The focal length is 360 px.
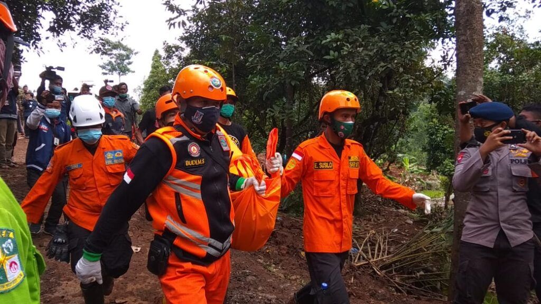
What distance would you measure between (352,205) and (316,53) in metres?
3.88

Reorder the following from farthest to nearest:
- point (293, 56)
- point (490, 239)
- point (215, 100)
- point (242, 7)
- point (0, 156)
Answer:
point (0, 156)
point (242, 7)
point (293, 56)
point (490, 239)
point (215, 100)

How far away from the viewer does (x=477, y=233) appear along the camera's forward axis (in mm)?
3088

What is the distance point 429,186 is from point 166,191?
1293cm

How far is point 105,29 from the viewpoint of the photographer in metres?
10.3

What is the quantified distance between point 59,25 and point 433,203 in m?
10.2

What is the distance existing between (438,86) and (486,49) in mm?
4265

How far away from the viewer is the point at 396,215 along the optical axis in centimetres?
843

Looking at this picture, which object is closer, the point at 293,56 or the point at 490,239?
the point at 490,239

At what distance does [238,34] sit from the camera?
7.71 meters

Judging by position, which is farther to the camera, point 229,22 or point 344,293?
point 229,22

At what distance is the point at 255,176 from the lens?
9.28 ft

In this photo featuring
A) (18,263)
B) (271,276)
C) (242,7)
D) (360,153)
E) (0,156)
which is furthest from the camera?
(0,156)

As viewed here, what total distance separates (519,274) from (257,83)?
4.93 meters

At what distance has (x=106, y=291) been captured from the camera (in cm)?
386

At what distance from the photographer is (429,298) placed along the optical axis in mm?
4797

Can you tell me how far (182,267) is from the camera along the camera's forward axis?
2.25m

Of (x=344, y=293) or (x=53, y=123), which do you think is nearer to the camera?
(x=344, y=293)

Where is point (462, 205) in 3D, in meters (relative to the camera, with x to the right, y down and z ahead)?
(2.04, 0.56, 3.88)

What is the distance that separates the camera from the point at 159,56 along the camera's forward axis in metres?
23.0

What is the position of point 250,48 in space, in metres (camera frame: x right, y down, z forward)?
(-0.42, -2.22, 7.82)

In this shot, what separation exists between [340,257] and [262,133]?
545cm

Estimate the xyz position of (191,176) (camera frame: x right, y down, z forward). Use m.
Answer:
(-0.49, 0.15, 2.26)
